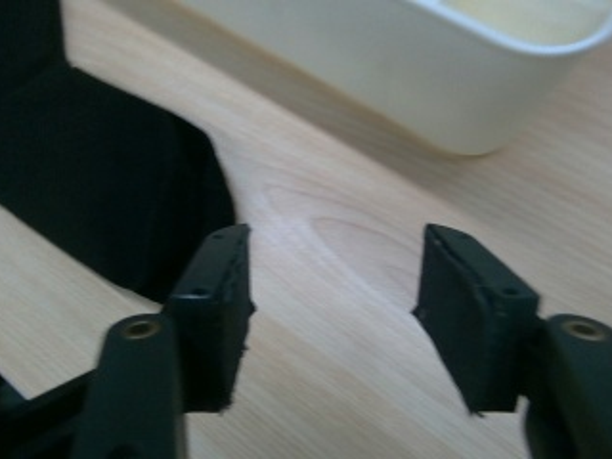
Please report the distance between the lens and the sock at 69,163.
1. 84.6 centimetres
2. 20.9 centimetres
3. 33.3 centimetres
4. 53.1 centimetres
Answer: 2.
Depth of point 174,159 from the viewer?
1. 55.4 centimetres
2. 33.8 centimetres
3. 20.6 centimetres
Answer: 3.
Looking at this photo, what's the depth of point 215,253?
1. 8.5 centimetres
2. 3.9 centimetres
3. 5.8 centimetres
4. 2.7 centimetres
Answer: 1.
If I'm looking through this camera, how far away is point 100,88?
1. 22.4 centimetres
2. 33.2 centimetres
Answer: 1.
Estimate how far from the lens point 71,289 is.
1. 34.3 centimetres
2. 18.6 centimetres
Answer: 2.
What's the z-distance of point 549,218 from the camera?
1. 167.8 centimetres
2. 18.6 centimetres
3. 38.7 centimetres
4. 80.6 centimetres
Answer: 2.
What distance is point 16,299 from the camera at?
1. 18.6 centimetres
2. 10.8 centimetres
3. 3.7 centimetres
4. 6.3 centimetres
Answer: 1.
